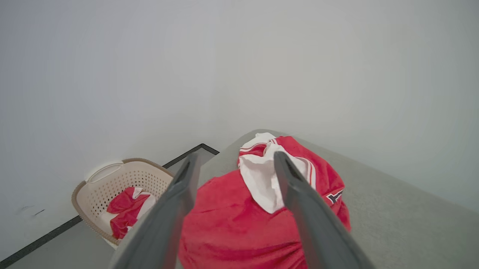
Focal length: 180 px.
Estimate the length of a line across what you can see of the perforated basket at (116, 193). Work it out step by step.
Actual span ≈ 26.9 cm
Edges: (88, 225), (146, 160)
Span in the image = √((146 - 88)² + (225 - 160)²) = 87 px
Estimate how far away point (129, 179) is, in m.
0.682
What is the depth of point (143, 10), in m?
0.516
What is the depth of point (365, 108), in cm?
56.2
